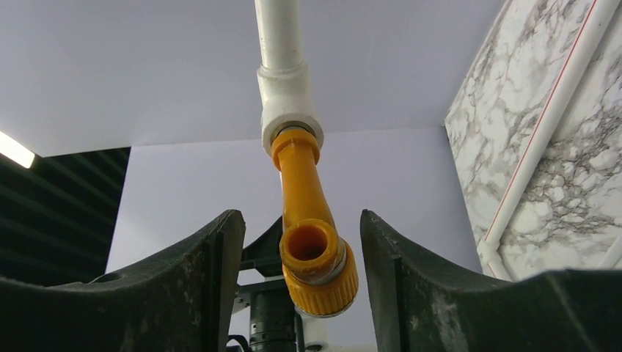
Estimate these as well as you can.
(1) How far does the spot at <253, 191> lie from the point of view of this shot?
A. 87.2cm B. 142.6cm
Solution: A
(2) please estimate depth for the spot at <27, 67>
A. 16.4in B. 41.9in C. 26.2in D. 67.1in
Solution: C
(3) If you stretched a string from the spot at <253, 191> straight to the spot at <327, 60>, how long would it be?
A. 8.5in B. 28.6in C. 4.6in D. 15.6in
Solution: D
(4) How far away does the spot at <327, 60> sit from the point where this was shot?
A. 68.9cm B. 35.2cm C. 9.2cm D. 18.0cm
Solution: A
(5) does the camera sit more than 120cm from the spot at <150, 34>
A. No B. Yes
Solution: A
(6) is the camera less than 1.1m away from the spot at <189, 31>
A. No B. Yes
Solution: B
